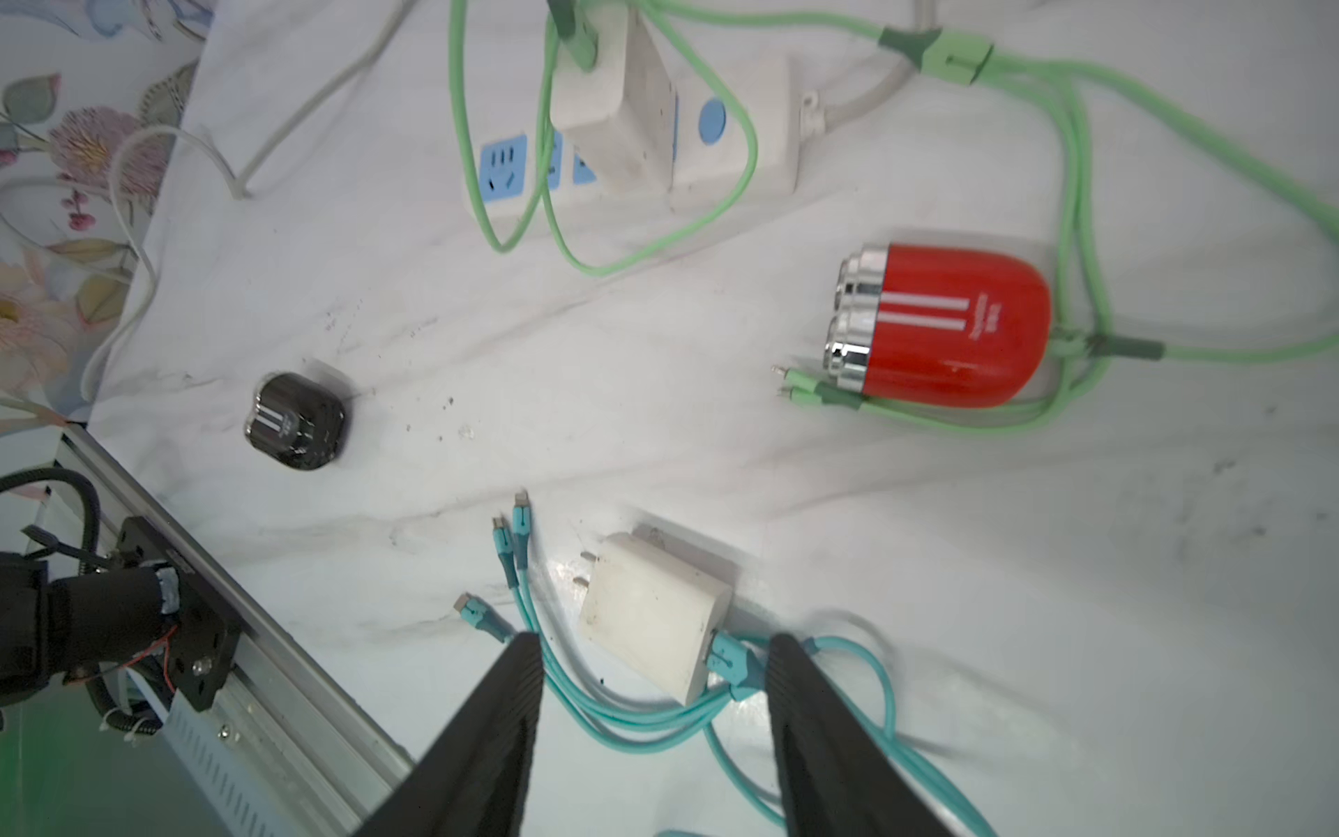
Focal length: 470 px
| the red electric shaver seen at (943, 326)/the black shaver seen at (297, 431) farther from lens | the black shaver |
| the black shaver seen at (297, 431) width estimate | 0.074 m |
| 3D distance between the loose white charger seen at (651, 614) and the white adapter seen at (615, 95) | 0.196 m |
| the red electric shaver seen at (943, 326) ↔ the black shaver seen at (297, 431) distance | 0.386 m |
